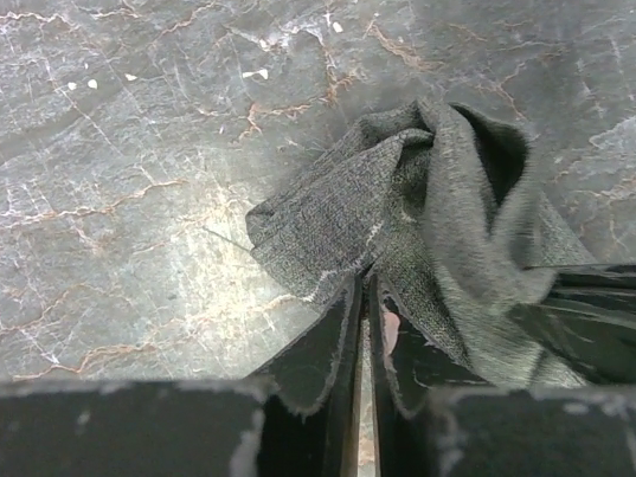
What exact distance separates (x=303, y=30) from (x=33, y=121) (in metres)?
0.102

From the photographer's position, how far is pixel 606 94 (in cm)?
18.3

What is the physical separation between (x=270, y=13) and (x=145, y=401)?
17.5 cm

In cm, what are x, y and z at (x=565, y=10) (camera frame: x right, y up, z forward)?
(9.2, 8.5, 17.9)

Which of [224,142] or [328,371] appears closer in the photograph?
[328,371]

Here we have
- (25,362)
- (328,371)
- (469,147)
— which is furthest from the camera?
(25,362)

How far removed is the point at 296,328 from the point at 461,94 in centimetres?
10.9

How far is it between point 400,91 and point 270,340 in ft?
0.349

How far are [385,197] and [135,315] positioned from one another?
11.3cm

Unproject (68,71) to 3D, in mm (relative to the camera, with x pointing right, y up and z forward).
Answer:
(-88, 59, 189)

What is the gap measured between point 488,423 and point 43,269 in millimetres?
203

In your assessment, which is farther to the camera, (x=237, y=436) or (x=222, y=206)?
(x=222, y=206)

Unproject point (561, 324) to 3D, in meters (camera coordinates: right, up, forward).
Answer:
(0.060, -0.021, 0.120)

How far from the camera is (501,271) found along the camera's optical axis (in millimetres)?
125

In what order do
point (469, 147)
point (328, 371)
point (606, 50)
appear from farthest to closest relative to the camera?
1. point (606, 50)
2. point (469, 147)
3. point (328, 371)

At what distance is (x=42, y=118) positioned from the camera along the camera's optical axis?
192 millimetres

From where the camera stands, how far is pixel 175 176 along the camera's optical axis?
0.194 meters

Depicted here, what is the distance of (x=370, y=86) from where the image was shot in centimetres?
18.6

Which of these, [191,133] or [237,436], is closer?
[237,436]

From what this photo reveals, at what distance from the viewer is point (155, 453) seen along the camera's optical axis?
32 millimetres

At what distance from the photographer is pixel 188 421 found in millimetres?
33

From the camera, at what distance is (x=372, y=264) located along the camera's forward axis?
0.481ft

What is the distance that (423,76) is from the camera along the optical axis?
0.185 m
